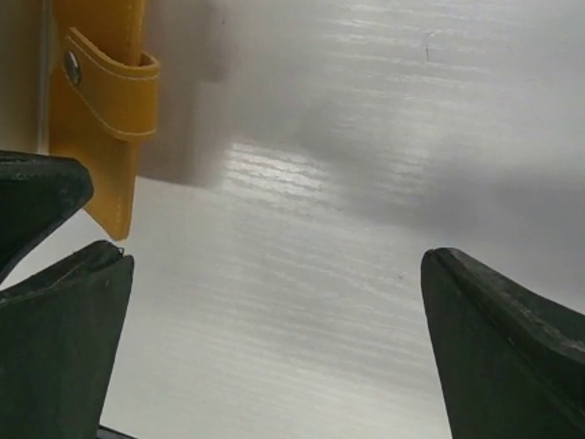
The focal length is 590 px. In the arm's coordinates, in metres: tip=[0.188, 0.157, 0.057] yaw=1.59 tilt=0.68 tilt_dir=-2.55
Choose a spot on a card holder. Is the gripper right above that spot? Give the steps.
Card holder: at (69, 60)
Spot straight below the gripper: (341, 189)
Offset right in the picture ~ -0.082 m
Offset up in the picture ~ 0.042 m
Picture right, in the arm's axes = (cos(yaw), sin(yaw)) = (cos(1.59), sin(1.59)) = (-0.019, 1.000)
Picture up, in the arm's axes = (-sin(yaw), cos(yaw)) = (-1.000, -0.019)
Move = offset right * picture right + offset up * picture up = -0.082 * (-0.019, 1.000) + 0.042 * (-1.000, -0.019) = (-0.040, -0.083) m
New position = tip + move = (0.188, 0.157) + (-0.040, -0.083) = (0.148, 0.074) m
Length of the move = sqrt((-0.040)**2 + (-0.083)**2) = 0.092 m
Lined up (within 0.02 m)? 0.092 >= 0.02, so no
